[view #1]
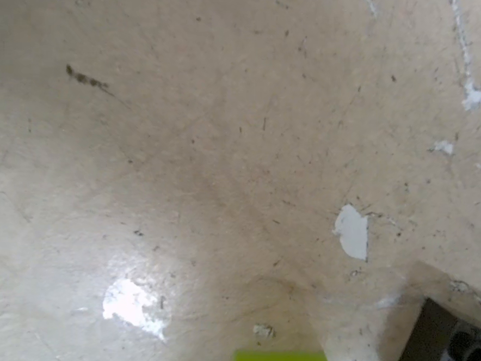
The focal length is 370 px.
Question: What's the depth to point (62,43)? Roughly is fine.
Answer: about 0.12 metres

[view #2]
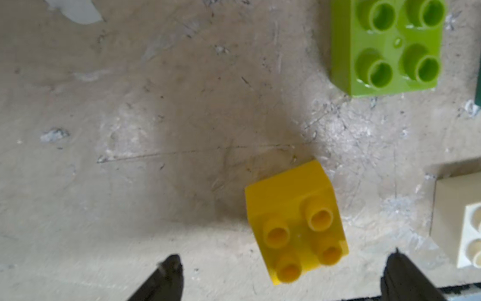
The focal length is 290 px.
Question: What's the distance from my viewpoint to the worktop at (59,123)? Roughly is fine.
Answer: about 0.11 metres

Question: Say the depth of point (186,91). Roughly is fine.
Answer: about 0.11 metres

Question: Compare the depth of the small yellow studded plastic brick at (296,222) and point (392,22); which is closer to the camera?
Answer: point (392,22)

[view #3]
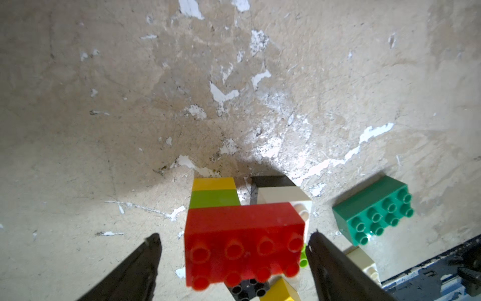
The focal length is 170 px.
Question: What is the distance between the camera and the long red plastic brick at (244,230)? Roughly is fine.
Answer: about 0.08 metres

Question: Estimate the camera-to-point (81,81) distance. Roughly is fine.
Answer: about 0.11 metres

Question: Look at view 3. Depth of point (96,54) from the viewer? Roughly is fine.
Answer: about 0.10 metres

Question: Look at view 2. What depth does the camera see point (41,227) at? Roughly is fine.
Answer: about 0.12 metres

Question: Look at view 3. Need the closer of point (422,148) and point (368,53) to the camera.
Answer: point (368,53)

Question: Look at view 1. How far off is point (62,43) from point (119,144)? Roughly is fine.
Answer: about 0.03 metres

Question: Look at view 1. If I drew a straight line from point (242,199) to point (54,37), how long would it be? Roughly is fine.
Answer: about 0.07 metres

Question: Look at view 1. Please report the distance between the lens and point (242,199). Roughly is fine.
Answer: about 0.12 metres

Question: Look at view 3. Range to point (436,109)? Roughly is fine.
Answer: about 0.16 metres

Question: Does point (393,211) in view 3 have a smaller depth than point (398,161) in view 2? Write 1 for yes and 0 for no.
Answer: 0

